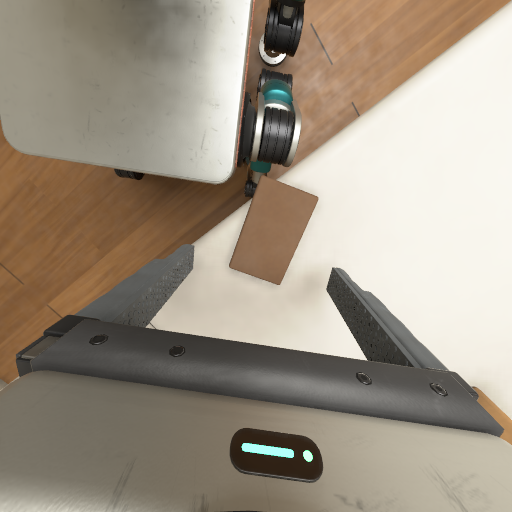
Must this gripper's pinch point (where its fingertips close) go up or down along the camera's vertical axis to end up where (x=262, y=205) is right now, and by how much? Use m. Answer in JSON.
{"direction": "up", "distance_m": 0.060}

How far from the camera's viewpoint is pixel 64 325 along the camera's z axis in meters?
0.083

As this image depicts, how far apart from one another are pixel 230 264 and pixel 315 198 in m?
0.107

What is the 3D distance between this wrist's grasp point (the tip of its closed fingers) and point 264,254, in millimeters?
24

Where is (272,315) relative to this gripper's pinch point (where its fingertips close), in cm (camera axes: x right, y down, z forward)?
(1.4, 5.9, 5.2)

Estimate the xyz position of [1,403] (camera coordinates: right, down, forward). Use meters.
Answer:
(-0.053, 0.031, 0.046)

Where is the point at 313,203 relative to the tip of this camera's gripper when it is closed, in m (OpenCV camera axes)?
(0.049, -0.061, 0.002)

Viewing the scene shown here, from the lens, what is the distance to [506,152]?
0.198 metres

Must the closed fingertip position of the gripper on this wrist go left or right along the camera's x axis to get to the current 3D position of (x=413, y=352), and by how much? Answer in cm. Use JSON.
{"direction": "right", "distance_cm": 6.7}

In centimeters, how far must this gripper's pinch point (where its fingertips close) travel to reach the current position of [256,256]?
2.4

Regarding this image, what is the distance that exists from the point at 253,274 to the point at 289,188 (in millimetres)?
94

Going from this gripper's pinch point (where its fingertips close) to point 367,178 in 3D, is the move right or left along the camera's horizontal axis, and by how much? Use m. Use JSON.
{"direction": "right", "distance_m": 0.100}

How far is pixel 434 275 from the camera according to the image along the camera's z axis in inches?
9.34

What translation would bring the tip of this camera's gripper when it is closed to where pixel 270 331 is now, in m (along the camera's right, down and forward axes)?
(0.012, 0.080, 0.059)

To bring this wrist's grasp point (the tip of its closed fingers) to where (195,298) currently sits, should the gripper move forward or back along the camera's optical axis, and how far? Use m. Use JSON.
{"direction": "forward", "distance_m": 0.048}

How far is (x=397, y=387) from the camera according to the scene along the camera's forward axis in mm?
68

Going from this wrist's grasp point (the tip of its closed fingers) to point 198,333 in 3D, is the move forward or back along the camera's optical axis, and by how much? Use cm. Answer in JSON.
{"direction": "forward", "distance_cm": 6.3}

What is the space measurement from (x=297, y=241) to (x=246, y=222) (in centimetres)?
5.5

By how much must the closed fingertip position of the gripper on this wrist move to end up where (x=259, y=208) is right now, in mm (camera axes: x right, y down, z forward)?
(-2, -57, 5)

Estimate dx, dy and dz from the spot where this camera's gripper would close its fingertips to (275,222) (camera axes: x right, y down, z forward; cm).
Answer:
(1.4, -4.4, 0.9)
